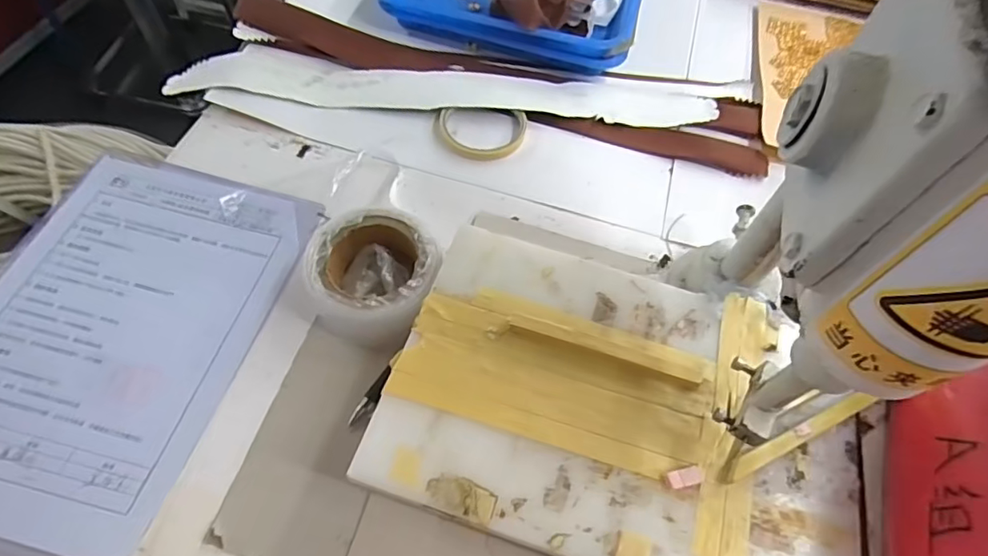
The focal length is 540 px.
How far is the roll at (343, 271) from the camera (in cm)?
43.2
